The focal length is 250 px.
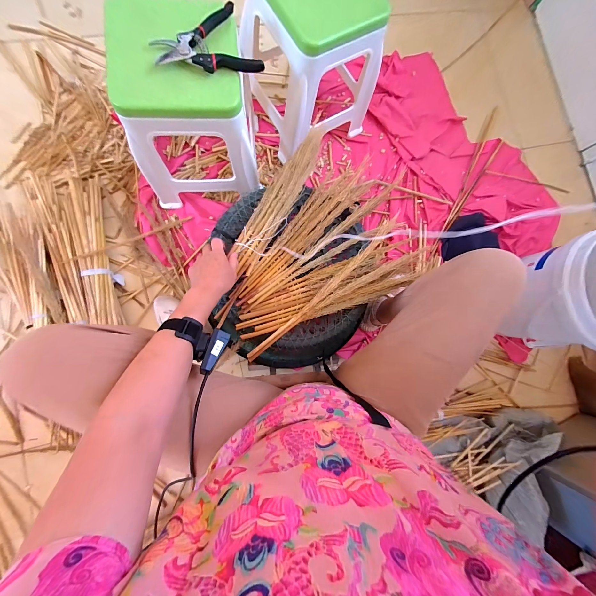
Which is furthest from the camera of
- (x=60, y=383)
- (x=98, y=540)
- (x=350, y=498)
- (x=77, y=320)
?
(x=77, y=320)

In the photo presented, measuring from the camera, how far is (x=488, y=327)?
14.73 inches

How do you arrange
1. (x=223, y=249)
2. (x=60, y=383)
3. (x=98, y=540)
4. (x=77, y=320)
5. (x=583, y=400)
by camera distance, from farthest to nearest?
1. (x=583, y=400)
2. (x=77, y=320)
3. (x=223, y=249)
4. (x=60, y=383)
5. (x=98, y=540)

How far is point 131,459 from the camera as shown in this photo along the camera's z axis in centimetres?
24.6

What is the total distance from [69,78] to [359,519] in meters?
1.26

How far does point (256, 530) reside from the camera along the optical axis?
0.630ft

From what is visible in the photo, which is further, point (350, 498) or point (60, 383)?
point (60, 383)

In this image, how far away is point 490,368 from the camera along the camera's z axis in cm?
84.5

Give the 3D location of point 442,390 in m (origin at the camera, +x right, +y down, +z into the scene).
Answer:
(0.239, 0.153, 0.419)

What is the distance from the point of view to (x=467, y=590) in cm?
15.7

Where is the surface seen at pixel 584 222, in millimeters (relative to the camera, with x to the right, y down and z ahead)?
(1012, -266, 892)

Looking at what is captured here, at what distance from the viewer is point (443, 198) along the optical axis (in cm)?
88.5

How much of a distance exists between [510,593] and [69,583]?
267 mm

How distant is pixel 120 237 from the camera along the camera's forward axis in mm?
769

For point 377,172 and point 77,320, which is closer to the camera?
point 77,320

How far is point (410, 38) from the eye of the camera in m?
1.15

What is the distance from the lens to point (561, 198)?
865 mm

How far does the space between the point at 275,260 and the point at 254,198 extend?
0.15 m

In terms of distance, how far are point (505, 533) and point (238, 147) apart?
28.24 inches

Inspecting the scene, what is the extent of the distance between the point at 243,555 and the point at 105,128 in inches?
42.49

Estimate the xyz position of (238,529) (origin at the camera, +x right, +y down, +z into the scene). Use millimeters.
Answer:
(-47, 181, 197)

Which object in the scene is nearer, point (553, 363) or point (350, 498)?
point (350, 498)

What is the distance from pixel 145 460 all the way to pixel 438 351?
423 mm
